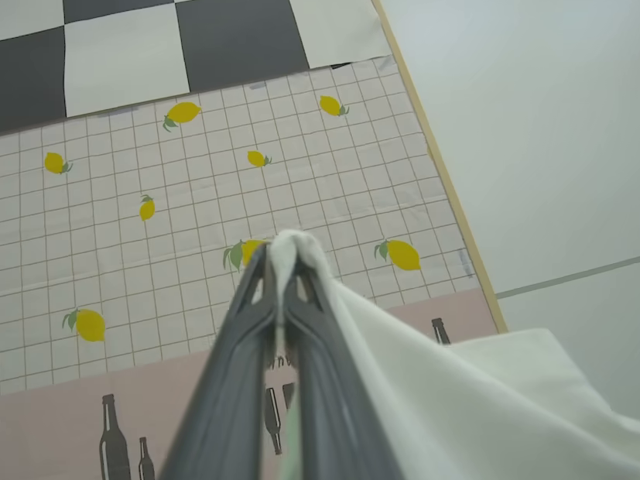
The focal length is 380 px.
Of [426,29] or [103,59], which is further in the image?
[426,29]

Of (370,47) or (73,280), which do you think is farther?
(370,47)

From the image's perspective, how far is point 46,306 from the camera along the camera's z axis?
20.10 inches

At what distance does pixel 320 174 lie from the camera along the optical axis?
0.602 metres

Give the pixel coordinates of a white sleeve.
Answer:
[467, 404]

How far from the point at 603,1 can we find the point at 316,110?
61.5 centimetres

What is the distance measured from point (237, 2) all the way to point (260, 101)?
0.212m

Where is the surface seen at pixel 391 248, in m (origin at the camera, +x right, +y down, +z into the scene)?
(0.102, 0.011, 0.570)

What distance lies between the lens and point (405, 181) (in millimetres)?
621

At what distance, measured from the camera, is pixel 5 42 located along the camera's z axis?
1.951 feet

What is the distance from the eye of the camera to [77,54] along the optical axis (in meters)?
0.610

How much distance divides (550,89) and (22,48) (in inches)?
37.91

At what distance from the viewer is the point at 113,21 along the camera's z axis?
62.3cm

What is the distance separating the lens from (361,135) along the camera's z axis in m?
0.629

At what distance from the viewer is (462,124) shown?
67.4 centimetres

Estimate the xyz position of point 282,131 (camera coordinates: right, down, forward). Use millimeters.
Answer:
(-62, -178, 608)

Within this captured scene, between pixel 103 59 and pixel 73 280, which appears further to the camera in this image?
pixel 103 59

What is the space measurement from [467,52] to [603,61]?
0.804ft
